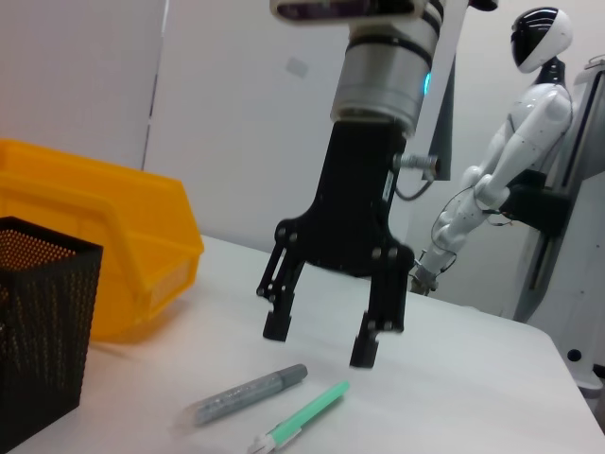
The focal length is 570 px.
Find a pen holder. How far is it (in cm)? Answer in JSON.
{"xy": [49, 269], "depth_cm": 30.6}
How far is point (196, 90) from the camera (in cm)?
82.2
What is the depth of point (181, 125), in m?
0.83
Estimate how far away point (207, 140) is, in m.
0.83
